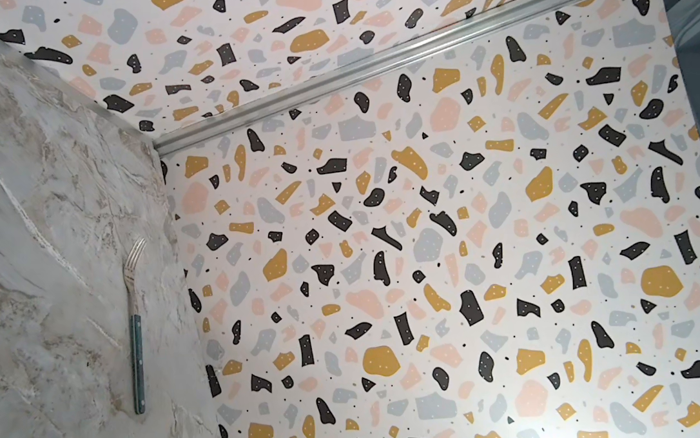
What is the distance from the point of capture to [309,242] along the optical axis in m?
0.824

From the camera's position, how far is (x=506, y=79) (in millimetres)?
844

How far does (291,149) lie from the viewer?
0.840 metres

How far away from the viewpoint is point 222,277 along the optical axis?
0.816 meters

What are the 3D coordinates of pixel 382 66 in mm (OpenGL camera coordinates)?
(52, 259, -824)

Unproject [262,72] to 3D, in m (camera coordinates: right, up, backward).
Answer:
(-0.156, 0.232, -0.739)

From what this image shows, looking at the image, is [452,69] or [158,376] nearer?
[158,376]

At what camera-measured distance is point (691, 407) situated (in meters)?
0.809

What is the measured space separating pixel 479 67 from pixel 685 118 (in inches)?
14.00

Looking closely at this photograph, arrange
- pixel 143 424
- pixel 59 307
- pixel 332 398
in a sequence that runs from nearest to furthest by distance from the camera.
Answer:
pixel 59 307 → pixel 143 424 → pixel 332 398

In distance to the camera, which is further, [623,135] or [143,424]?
[623,135]

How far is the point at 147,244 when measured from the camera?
0.630 metres

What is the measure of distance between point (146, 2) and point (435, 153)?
1.761 feet

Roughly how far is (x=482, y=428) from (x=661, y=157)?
54.2 centimetres

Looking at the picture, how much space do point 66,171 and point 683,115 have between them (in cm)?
98.6

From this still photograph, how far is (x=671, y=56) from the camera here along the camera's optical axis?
85.0 cm

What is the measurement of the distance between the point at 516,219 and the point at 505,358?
0.233 metres

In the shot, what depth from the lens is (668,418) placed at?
805 mm

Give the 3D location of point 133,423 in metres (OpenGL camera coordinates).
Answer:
(-0.259, -0.227, -0.476)

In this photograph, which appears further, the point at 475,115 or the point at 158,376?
the point at 475,115

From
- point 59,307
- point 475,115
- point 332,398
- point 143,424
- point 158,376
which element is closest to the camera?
point 59,307

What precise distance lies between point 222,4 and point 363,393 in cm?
63.5

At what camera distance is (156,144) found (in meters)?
0.811
